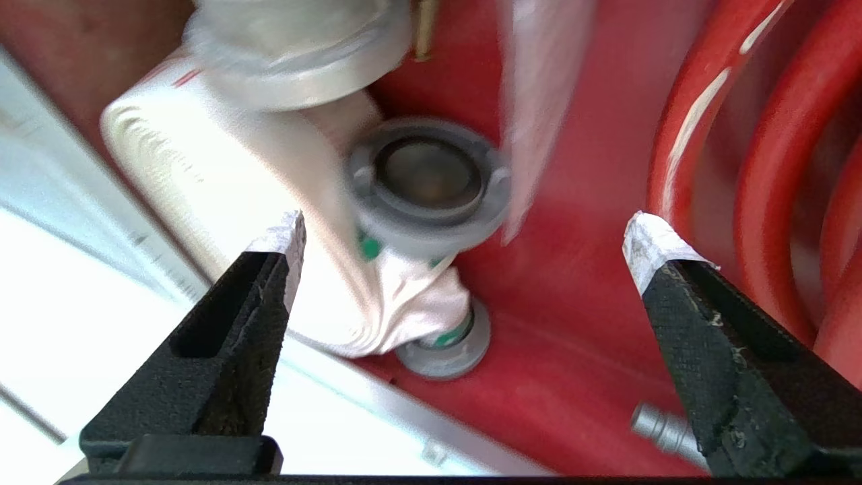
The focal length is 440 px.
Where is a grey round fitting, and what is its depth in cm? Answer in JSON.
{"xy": [438, 362], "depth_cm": 45.0}
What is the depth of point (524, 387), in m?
0.46
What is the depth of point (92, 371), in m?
0.51
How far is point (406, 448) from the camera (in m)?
0.39
